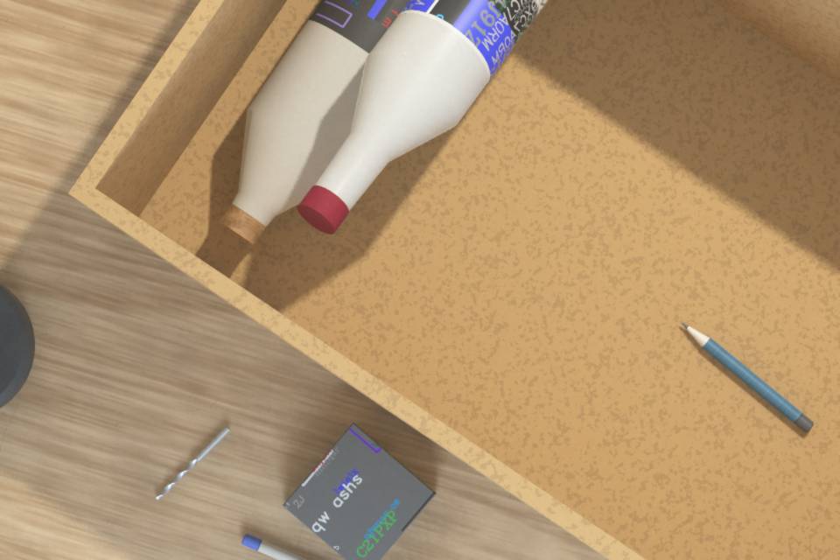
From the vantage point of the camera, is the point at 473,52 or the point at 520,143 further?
the point at 520,143

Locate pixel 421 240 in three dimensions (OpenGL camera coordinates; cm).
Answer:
(0.1, 2.9, -167.5)

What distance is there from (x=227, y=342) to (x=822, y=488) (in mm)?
451

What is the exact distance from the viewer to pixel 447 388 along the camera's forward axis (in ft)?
5.469

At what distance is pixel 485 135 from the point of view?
5.513 ft

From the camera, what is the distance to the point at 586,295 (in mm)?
1672

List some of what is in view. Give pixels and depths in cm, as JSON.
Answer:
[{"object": "bottle", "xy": [416, 91], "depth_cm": 149.6}, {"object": "pen", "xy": [752, 380], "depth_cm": 165.8}]

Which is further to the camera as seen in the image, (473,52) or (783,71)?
(783,71)

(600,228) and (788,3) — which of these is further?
(600,228)

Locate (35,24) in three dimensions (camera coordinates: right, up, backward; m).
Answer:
(-0.287, 0.190, -1.688)

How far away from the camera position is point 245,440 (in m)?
1.667

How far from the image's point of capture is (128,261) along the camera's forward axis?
167.6 centimetres

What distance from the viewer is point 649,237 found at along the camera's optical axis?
1.675m

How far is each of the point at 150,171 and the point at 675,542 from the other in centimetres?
46.8

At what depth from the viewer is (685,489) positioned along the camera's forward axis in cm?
166.2

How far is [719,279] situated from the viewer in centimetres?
167.3

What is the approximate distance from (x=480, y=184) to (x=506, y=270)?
0.067 metres

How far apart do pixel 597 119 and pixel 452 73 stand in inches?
8.28
